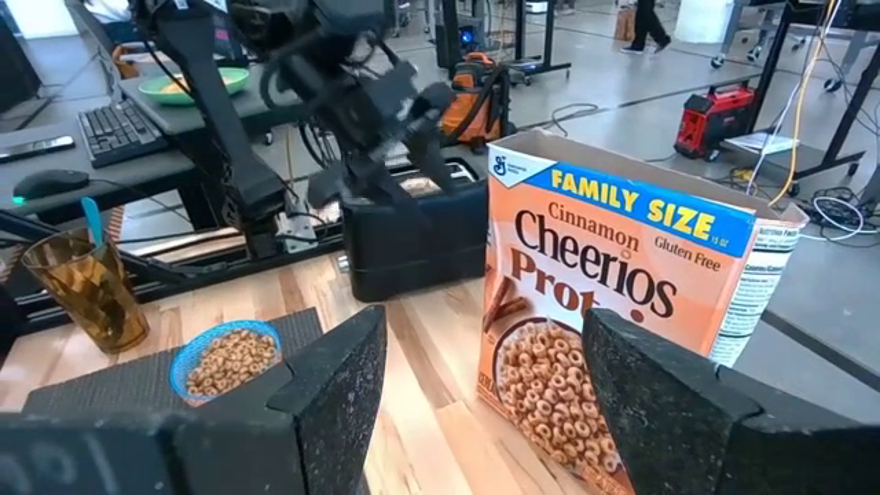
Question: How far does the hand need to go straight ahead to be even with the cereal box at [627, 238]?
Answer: About 8.0 inches along the axis.

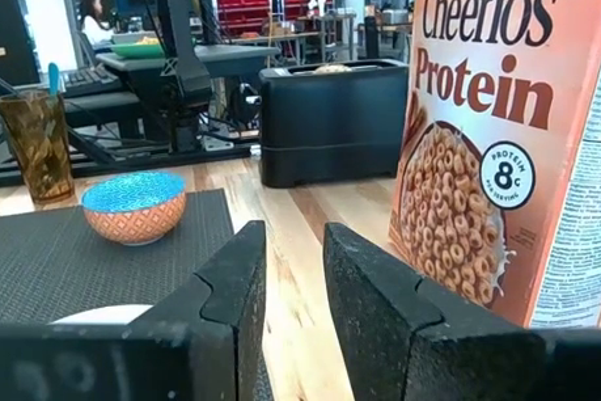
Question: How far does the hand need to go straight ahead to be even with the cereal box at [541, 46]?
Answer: About 5.7 inches along the axis.

